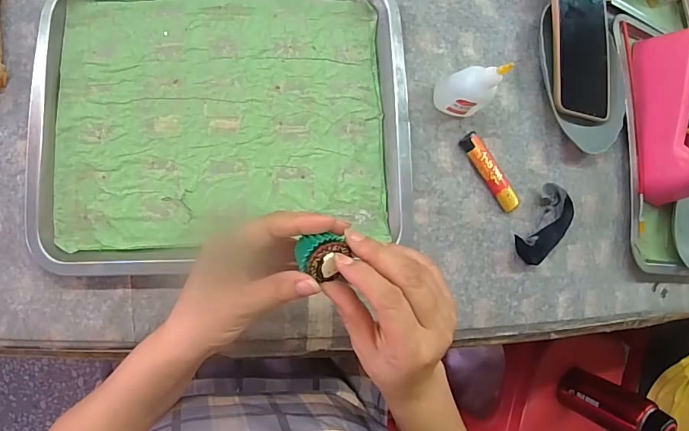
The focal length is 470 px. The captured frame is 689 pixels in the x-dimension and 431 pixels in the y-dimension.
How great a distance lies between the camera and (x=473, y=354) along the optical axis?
990mm

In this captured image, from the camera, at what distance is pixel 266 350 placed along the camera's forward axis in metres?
0.379

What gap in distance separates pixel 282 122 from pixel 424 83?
5.39 inches

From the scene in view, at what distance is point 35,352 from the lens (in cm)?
33.2

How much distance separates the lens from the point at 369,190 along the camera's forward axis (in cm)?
39.3

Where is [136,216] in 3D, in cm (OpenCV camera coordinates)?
(-16.5, -0.1, 34.8)

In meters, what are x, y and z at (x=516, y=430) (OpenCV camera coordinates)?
(0.334, 0.380, 0.759)

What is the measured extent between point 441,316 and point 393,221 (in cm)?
12.4

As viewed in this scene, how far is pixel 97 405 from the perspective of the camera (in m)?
0.294

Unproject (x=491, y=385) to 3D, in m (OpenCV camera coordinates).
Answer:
(0.307, 0.329, 0.869)

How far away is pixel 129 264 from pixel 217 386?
151 mm

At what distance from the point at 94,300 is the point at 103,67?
20.0 cm

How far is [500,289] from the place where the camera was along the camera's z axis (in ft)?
1.383

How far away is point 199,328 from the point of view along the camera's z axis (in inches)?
10.98

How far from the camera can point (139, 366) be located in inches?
11.32

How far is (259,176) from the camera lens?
37.6cm
